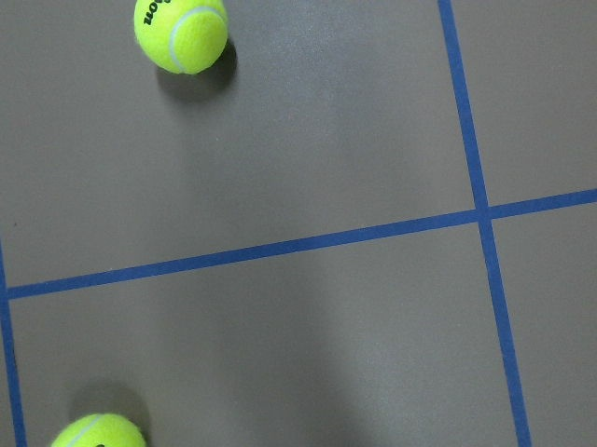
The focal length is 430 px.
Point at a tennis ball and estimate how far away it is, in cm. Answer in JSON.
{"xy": [181, 34], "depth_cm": 30.0}
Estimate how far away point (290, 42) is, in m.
0.35
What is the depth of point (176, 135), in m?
0.36
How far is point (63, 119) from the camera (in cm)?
36.8
